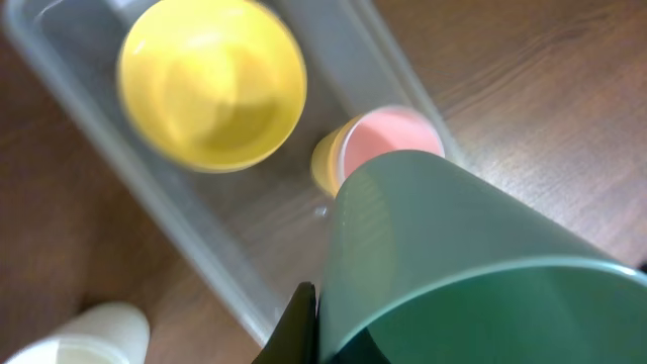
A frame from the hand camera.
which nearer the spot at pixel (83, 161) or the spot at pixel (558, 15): spot at pixel (83, 161)
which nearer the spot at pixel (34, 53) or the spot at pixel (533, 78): spot at pixel (34, 53)
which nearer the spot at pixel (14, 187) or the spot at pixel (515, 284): spot at pixel (515, 284)
